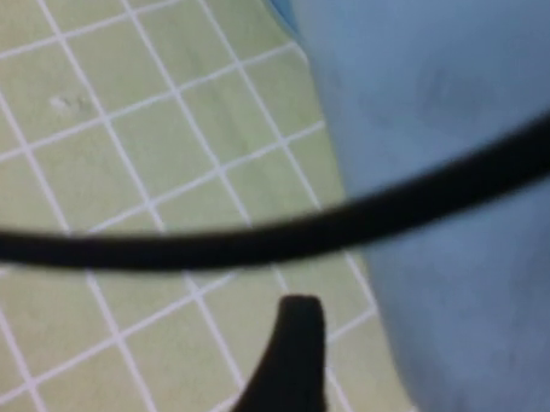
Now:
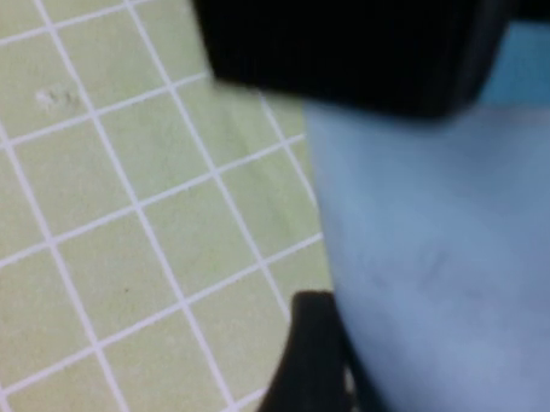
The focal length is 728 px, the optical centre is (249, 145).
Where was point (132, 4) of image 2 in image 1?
[134, 13]
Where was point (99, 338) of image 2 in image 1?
[121, 329]
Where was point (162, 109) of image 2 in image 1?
[168, 112]
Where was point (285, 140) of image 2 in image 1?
[283, 139]
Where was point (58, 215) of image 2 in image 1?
[77, 214]
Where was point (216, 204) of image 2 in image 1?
[223, 200]
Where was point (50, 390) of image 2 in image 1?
[77, 377]
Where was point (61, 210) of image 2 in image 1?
[79, 209]
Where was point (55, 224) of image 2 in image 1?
[74, 222]
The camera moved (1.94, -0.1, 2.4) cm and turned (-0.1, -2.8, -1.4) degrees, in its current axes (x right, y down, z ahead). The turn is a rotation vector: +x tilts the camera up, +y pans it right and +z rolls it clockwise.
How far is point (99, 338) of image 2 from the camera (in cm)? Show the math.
Match in image 1: (121, 329)
Lens distortion: small
With the camera's turn undone = (121, 329) rotated by (0.1, 2.8, 1.4) degrees = (153, 324)
Shift in x = 153 - 99 = 54 px
Pixels from centre = 153 - 249 = -96 px
Depth = (focal length * move right - pixels from centre * move ahead) / shift = (728 * 1.94 - (-96) * 2.4) / 54 = (1412.32 - (-230.4)) / 54 = 1642.72 / 54 = 30.4 cm
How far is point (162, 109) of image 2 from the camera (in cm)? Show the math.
Match in image 1: (168, 112)
Lens distortion: small
With the camera's turn undone = (168, 112) rotated by (0.1, 2.8, 1.4) degrees = (205, 109)
Shift in x = 205 - 162 = 43 px
Pixels from centre = 205 - 249 = -44 px
Depth = (focal length * move right - pixels from centre * move ahead) / shift = (728 * 1.94 - (-44) * 2.4) / 43 = (1412.32 - (-105.6)) / 43 = 1517.92 / 43 = 35.3 cm
